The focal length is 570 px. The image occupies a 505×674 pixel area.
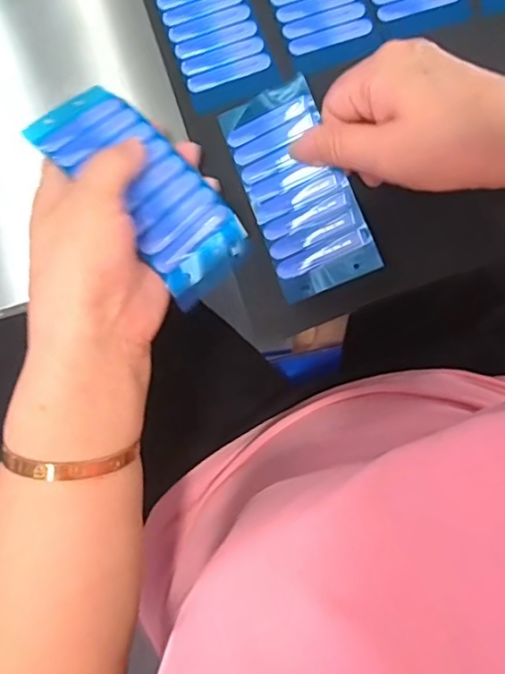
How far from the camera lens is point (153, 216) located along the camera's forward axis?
0.280 metres

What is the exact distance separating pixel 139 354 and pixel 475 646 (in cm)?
16.3

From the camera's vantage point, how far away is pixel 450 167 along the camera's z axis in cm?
25.3

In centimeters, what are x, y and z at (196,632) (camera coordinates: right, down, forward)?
(-2.0, 10.2, 21.3)

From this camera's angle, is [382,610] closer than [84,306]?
Yes

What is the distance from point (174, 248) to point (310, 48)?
0.152 metres

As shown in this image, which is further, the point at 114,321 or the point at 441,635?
the point at 114,321

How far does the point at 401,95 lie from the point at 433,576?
19.3 centimetres

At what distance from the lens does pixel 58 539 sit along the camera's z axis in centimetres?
25.5

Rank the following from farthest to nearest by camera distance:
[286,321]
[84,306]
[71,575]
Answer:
[286,321] > [71,575] > [84,306]

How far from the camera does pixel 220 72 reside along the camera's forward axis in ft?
1.055

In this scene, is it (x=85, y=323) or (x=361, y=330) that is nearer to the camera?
(x=85, y=323)

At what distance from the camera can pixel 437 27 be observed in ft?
1.084

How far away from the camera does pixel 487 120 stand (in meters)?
0.233

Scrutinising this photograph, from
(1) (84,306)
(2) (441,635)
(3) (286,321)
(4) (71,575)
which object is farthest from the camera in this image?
(3) (286,321)

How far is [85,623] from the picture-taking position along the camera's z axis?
267mm

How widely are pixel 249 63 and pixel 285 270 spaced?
0.423 ft

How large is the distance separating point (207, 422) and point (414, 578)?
0.875 ft

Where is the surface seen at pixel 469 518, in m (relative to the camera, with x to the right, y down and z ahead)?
(0.077, 0.063, 0.216)

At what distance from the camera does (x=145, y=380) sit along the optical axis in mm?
274

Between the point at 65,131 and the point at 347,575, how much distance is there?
23.5cm

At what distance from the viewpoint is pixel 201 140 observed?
1.054 feet

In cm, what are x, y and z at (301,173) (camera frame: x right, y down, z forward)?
(2.7, -9.2, 30.9)
